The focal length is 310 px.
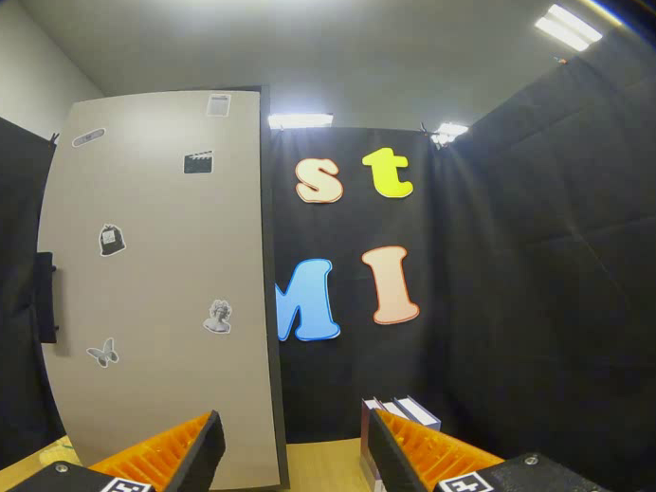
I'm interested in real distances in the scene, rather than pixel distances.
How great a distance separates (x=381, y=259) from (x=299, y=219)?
0.33m

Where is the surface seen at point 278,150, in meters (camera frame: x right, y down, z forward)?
(-0.192, -0.448, 1.164)

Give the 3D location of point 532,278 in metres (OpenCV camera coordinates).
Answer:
(0.576, 0.081, 0.699)

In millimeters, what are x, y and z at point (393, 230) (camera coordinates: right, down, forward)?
(241, -65, 1080)

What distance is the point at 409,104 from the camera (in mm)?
2478

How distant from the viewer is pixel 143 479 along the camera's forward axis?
0.06m

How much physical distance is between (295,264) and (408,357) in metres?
0.52

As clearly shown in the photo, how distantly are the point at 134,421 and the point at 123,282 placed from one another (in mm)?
241

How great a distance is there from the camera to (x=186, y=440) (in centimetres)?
9.5

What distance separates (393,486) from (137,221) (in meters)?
0.45

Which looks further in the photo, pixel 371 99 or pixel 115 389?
pixel 371 99

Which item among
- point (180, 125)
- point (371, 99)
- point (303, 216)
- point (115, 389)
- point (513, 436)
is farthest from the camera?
point (371, 99)

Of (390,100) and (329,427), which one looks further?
(390,100)

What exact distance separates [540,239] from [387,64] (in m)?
2.05

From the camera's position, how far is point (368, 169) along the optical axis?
3.853 ft

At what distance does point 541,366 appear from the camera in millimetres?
589

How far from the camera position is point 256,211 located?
1.364ft

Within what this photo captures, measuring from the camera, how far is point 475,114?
2480 mm

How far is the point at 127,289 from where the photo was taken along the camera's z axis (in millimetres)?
348

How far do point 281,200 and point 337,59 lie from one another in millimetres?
1723

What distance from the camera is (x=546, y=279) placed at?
65.1 cm

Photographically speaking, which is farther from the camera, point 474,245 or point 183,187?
point 474,245

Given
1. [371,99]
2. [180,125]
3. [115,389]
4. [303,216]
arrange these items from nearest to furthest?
[115,389], [180,125], [303,216], [371,99]
